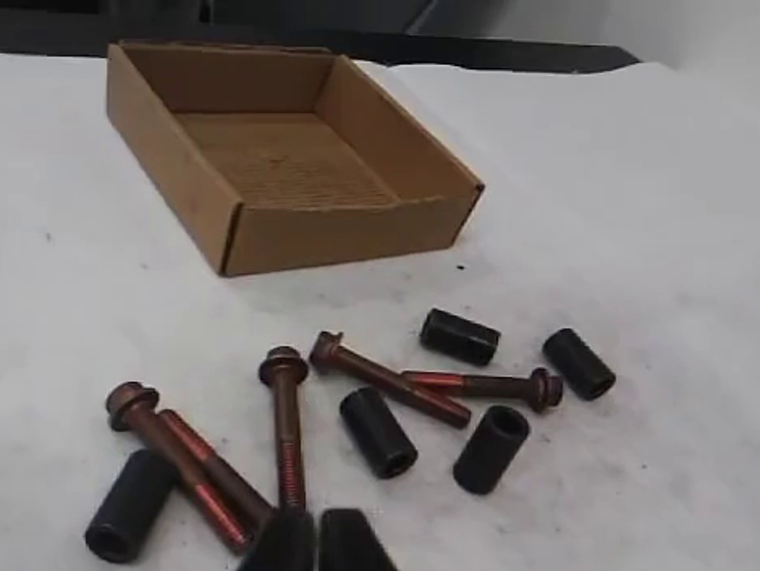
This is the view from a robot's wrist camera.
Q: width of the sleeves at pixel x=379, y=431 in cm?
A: 1.8 centimetres
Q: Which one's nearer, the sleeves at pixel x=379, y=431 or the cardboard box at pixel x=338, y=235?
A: The sleeves
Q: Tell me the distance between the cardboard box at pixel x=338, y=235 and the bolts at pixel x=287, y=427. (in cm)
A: 12.8 centimetres
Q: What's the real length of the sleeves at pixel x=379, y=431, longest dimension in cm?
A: 3.6 centimetres
